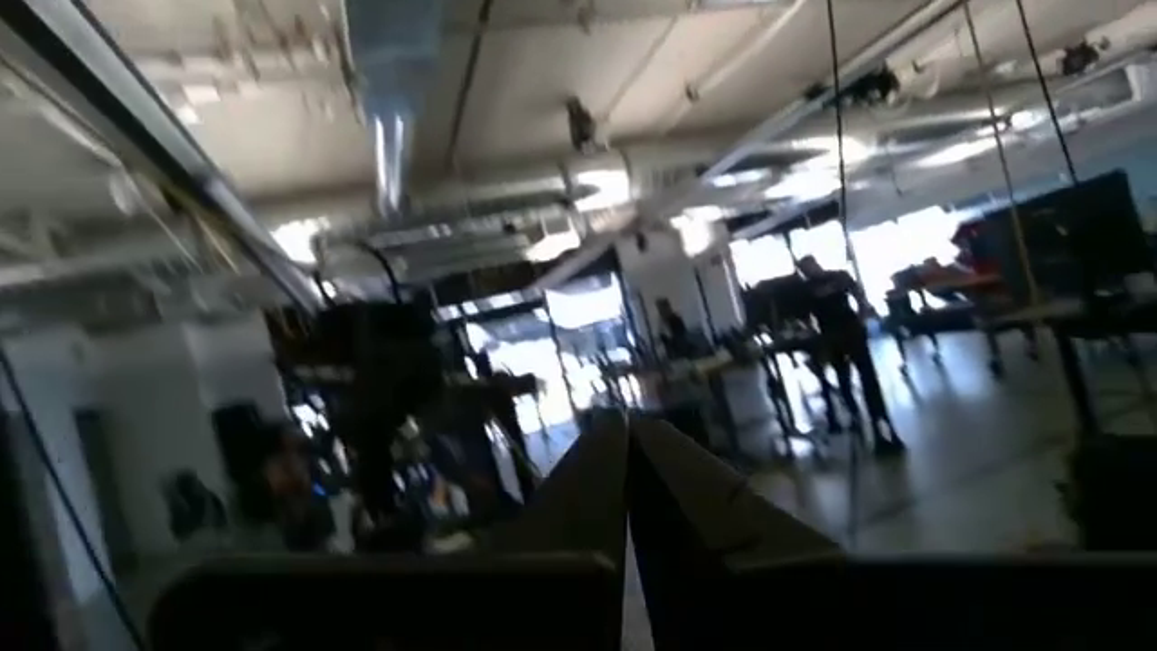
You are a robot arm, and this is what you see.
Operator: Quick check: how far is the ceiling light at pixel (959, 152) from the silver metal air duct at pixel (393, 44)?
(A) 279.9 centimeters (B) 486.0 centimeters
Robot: (B) 486.0 centimeters
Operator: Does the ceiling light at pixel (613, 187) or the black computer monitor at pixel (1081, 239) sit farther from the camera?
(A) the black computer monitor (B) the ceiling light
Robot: (B) the ceiling light
